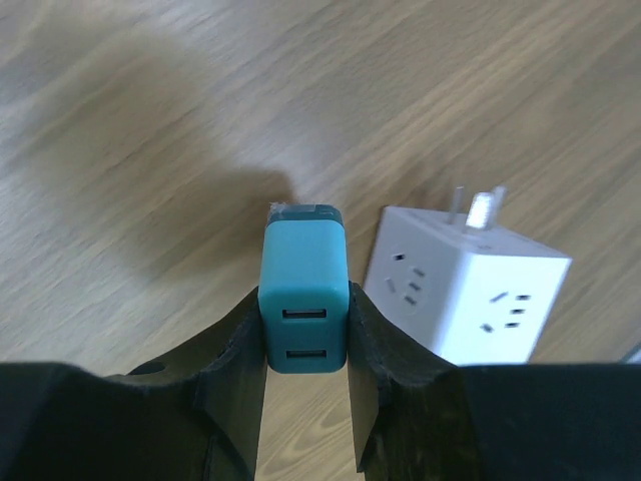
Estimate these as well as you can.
Prompt: With the camera turning rightward, would whatever is at the centre of the current view leave the shot later or earlier than the white plug?
a) earlier b) later
Response: a

Prompt: If this image is rotated 90 degrees counterclockwise, would the white plug end up above or below the gripper?
a) above b) below
Response: a

